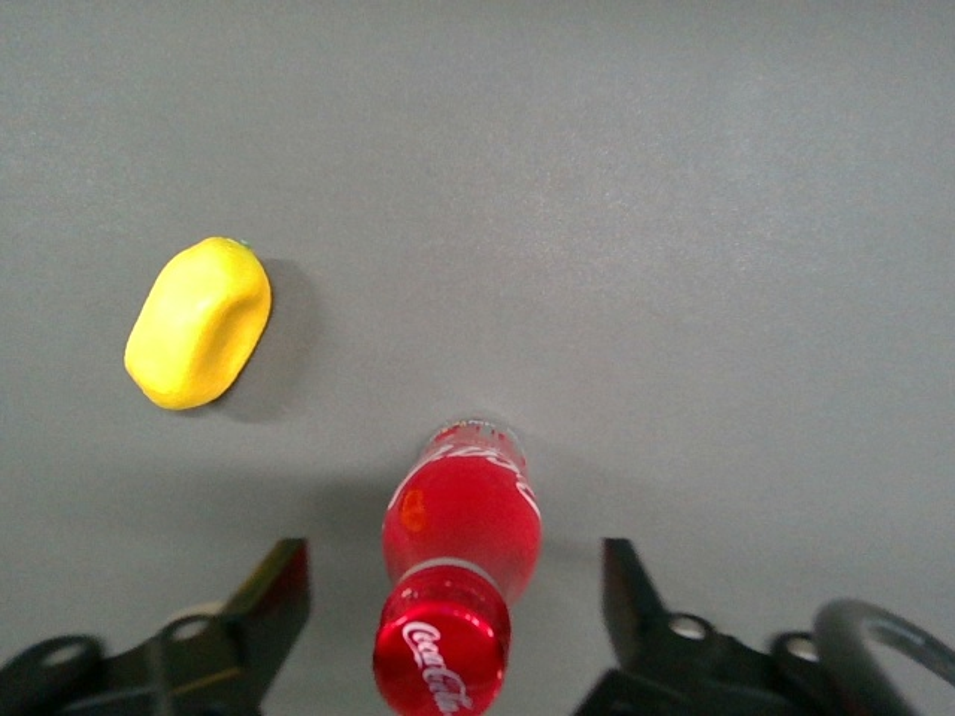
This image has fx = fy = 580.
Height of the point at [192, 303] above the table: 0.043 metres
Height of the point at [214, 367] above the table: 0.031 metres
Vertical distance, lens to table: 0.289 metres
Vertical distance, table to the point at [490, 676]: 0.192 metres
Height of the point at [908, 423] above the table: 0.000 metres
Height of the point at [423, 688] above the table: 0.191 metres
